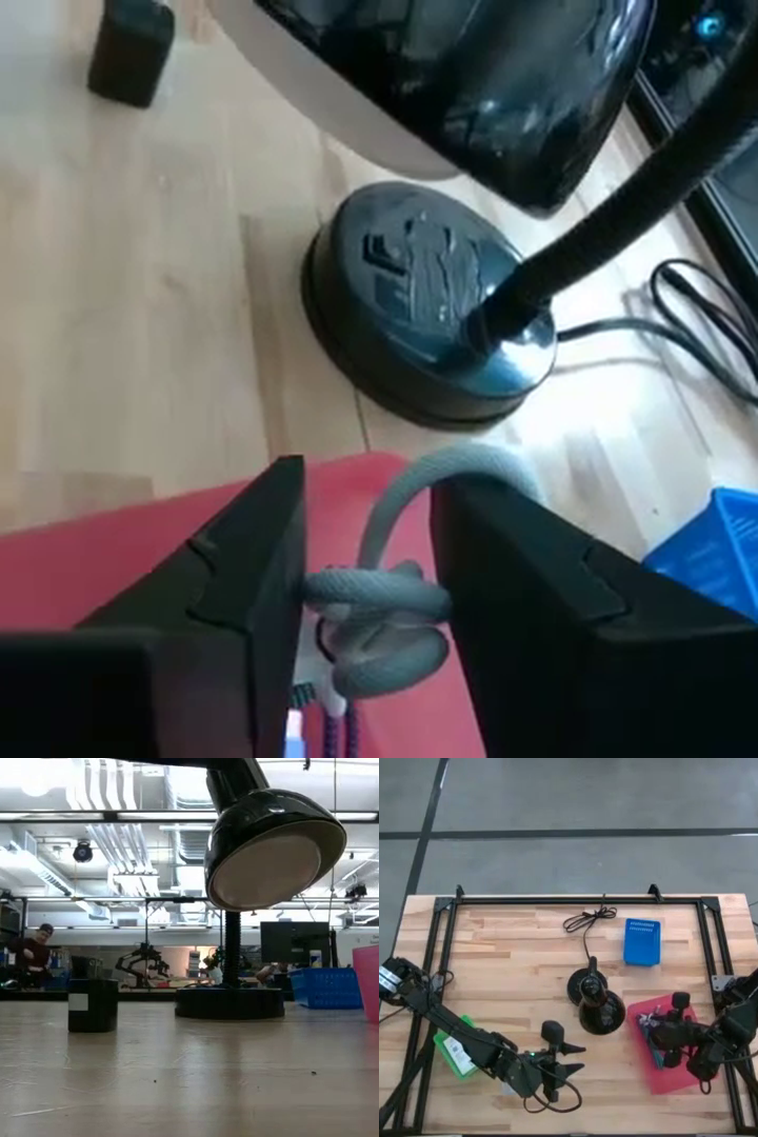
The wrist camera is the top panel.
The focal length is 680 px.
The depth of the surface at x=143, y=617 is 2.3 in.
The depth of the surface at x=321, y=282 is 11.8 in.
The depth of the surface at x=742, y=321 is 20.0 in.
The depth of the small black cube at x=131, y=49 is 11.6 in.
The depth of the surface at x=106, y=156 is 11.6 in.
The depth of the surface at x=445, y=80 is 5.8 in.
For the surface at x=745, y=335 versus the surface at x=190, y=256, closer to the camera is the surface at x=190, y=256.
